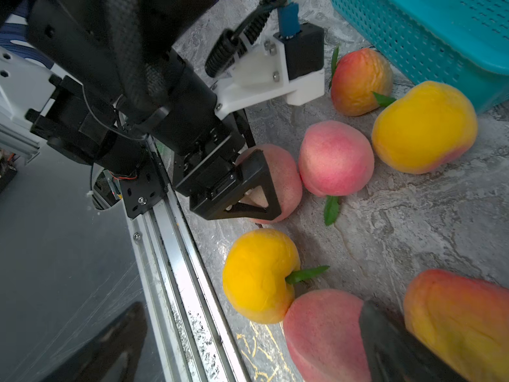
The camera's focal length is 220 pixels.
What's the spacing between the jaw tips and the teal basket at (490, 47)? Use a full sentence. Answer: The separation between the fingertips and the teal basket at (490, 47) measures 0.227 m.
Would the gripper still be short of the wrinkled orange peach at (472, 321) after advancing 0.042 m in the direction it points? Yes or no? Answer: No.
how far is the wrinkled orange peach at (472, 321) off the gripper centerline, left or right? Use a full sentence. Answer: Centering the tool tip on the wrinkled orange peach at (472, 321) calls for a sideways translation of 0.136 m to the right.
